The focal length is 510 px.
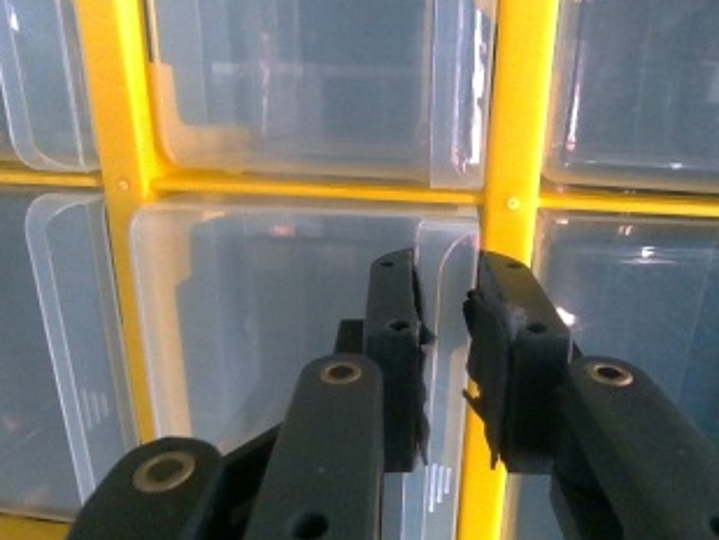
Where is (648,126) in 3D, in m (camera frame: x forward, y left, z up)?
(0.089, -0.053, 0.026)

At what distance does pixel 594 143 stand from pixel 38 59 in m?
0.123

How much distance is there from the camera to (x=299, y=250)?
10.5cm

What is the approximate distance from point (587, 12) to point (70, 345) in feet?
0.415

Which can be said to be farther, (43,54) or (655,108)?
(43,54)

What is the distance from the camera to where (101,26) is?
0.118m

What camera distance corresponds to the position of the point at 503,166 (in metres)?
0.092

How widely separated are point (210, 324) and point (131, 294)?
0.72 inches

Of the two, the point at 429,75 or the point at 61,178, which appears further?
the point at 61,178

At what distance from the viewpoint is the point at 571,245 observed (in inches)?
3.86

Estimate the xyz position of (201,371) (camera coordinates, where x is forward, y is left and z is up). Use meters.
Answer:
(0.124, 0.038, -0.024)

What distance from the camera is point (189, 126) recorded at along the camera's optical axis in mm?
107

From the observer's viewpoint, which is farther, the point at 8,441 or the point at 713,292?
the point at 8,441

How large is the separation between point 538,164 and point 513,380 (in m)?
0.042

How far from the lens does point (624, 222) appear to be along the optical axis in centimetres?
9.4

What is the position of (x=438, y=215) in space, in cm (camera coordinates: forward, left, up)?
(9.5, -1.5, 1.0)

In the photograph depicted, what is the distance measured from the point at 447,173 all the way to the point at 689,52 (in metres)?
0.047

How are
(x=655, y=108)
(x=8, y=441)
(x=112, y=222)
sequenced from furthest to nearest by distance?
(x=8, y=441) → (x=112, y=222) → (x=655, y=108)

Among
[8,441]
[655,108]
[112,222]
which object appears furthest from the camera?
[8,441]

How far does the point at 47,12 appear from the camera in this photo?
11.7 centimetres

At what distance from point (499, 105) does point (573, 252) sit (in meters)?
0.033

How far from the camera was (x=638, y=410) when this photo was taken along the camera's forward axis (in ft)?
0.198

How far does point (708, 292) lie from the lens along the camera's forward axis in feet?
0.313
